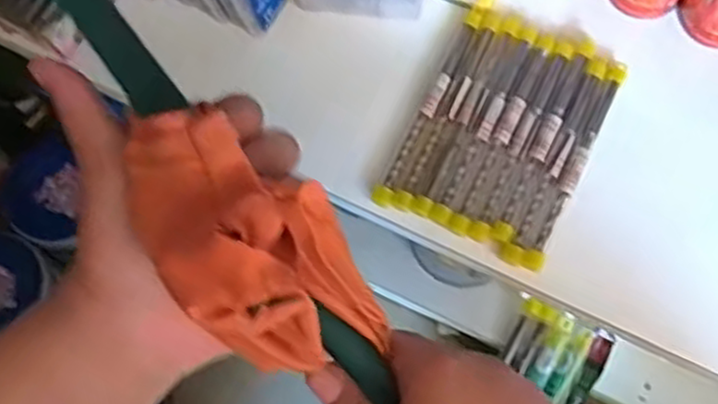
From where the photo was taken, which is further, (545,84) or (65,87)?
(545,84)

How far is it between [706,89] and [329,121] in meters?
0.28

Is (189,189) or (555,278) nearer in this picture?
(189,189)

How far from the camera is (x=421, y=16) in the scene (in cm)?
54.0

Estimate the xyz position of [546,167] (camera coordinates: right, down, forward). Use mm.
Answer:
(127, -23, 494)

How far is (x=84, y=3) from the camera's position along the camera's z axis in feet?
1.02

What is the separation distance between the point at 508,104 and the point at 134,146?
29.6cm

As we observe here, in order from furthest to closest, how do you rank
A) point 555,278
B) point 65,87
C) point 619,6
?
1. point 619,6
2. point 555,278
3. point 65,87

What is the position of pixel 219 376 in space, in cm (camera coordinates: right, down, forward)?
(-14.5, 18.2, 77.2)

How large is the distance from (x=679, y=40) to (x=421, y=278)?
348mm

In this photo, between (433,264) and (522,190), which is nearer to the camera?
(522,190)

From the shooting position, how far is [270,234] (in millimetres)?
257

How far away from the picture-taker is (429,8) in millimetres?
539

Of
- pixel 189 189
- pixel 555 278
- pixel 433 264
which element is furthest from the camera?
pixel 433 264

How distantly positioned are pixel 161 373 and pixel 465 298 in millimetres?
498

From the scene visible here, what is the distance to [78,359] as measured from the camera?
286 millimetres

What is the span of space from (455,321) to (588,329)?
0.13 metres

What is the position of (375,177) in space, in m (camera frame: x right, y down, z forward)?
(0.011, -0.016, 0.502)

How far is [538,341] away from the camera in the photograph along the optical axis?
745mm

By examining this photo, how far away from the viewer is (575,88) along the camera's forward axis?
50.9 centimetres

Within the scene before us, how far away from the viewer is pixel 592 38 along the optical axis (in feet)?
1.75

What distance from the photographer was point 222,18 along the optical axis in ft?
1.75

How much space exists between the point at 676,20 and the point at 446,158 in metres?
0.20
